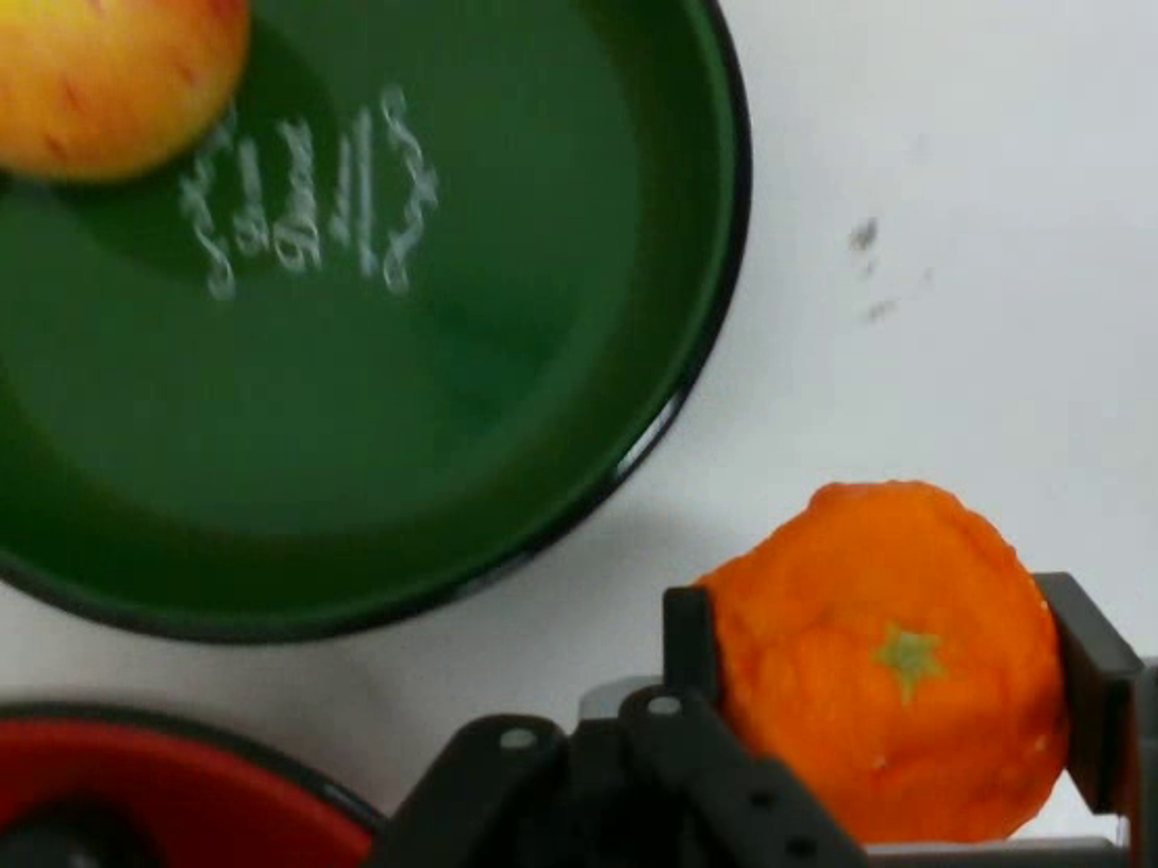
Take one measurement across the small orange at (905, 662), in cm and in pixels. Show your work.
Actual span ≈ 4.5 cm
Opposite edges: (726, 695), (1055, 635)
Apparent span = √((1055 − 726)² + (695 − 635)²) = 334 px
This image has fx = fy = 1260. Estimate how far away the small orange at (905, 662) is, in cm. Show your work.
Depth = focal length × actual span / apparent span = 1260 × 4.5 / 334 = 17.0 cm
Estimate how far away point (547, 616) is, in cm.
28.9
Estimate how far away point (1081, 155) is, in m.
0.301
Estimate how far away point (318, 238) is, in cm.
29.8
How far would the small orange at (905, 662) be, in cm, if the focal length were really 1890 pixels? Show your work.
Depth = focal length × actual span / apparent span = 1890 × 4.5 / 334 = 25.5 cm
